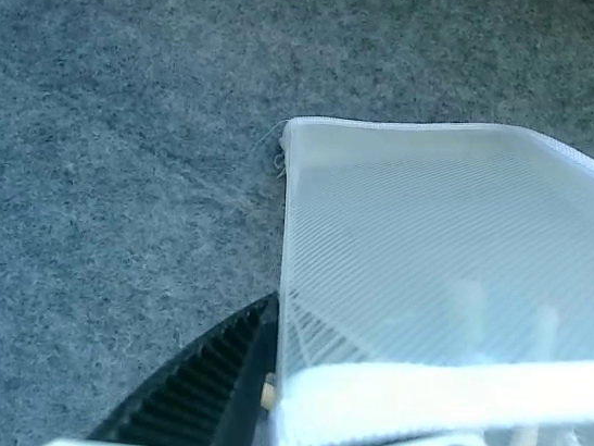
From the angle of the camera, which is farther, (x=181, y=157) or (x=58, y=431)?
(x=181, y=157)

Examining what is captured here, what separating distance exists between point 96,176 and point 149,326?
83mm

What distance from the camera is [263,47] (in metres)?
0.28

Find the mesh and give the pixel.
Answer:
(458, 248)

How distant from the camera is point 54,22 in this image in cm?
27.2

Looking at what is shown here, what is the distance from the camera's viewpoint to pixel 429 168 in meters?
0.26

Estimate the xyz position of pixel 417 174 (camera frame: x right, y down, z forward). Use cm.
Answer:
(6.2, -2.5, 25.4)

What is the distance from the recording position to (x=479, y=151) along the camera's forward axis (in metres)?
0.26

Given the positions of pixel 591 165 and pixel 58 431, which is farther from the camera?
pixel 591 165

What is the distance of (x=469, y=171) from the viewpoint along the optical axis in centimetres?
25.8

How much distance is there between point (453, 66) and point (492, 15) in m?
0.04

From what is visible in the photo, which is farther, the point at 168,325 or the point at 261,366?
the point at 168,325

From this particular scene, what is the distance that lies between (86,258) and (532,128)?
10.16 inches

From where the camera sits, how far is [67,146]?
0.26 metres

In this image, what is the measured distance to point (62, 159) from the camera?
25.7 cm

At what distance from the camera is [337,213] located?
0.24 m

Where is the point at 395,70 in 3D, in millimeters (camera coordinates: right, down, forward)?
(57, -88, 289)

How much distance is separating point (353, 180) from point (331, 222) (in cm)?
2.9
